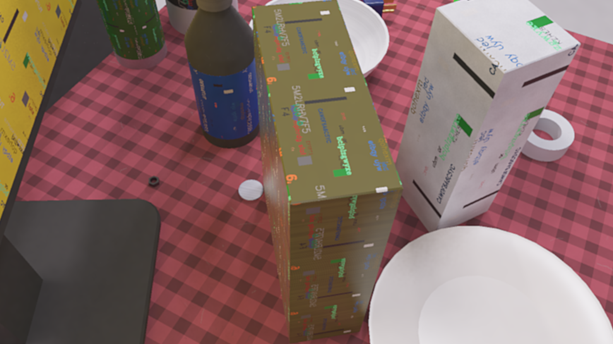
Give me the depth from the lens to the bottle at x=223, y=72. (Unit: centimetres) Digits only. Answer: 47.0
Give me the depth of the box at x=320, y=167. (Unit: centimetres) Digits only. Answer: 28.0
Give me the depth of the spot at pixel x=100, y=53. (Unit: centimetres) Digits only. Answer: 99.7
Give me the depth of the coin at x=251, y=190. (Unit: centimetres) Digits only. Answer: 52.2
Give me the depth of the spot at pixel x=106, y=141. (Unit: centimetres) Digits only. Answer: 55.7
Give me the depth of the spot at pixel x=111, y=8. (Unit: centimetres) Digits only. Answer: 55.4
